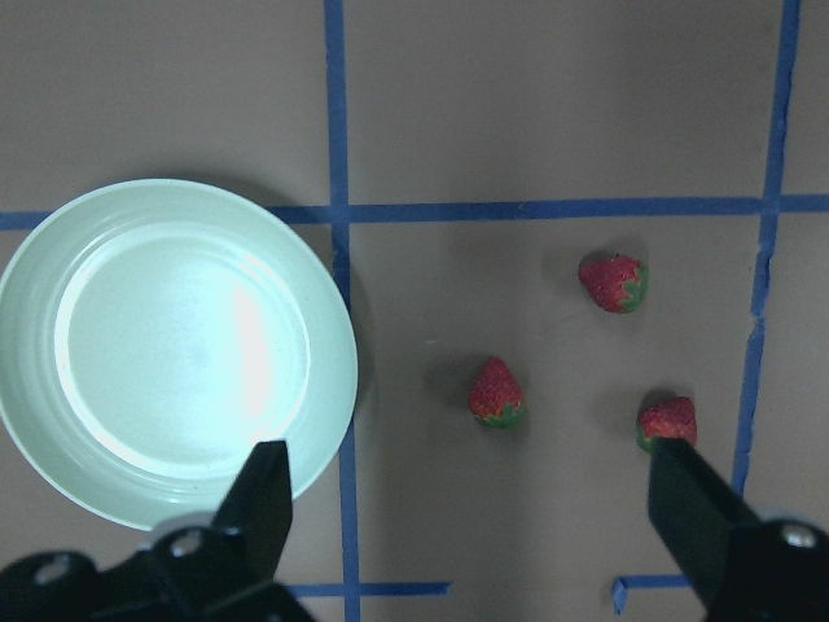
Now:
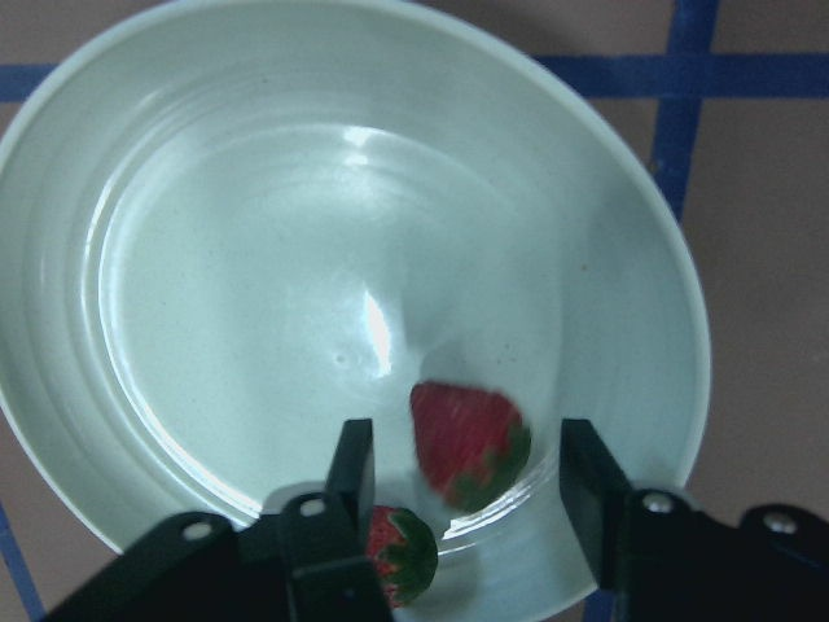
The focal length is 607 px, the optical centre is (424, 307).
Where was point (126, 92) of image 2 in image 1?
[81, 223]
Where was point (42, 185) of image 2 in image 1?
[32, 268]
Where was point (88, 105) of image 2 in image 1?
[62, 229]
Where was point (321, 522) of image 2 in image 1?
on the gripper
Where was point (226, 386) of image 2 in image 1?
[124, 379]
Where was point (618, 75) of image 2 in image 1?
[312, 214]
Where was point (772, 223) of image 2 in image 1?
[391, 277]
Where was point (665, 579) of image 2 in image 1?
on the gripper
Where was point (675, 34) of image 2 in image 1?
[332, 197]
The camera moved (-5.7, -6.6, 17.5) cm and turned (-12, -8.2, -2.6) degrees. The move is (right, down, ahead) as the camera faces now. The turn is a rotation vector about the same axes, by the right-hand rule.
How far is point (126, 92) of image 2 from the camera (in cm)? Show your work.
Match in image 1: (81, 223)
Lens distortion: small
Without the rotation = (81, 223) rotated by (12, 8.2, 2.6) degrees = (180, 84)
Disparity in x = 180 - 126 = 54 px
Pixels from centre = 180 - 424 = -244 px
Depth = (focal length * move right - pixels from centre * move ahead) / disparity = (607 * (-5.7) - (-244) * 17.5) / 54 = (-3459.9 - (-4270)) / 54 = 810.1 / 54 = 15.0 cm
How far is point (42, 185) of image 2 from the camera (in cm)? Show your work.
Match in image 1: (32, 268)
Lens distortion: small
Without the rotation = (32, 268) rotated by (12, 8.2, 2.6) degrees = (139, 129)
Disparity in x = 139 - 42 = 97 px
Pixels from centre = 139 - 424 = -285 px
Depth = (focal length * move right - pixels from centre * move ahead) / disparity = (607 * (-5.7) - (-285) * 17.5) / 97 = (-3459.9 - (-4987.5)) / 97 = 1527.6 / 97 = 15.7 cm
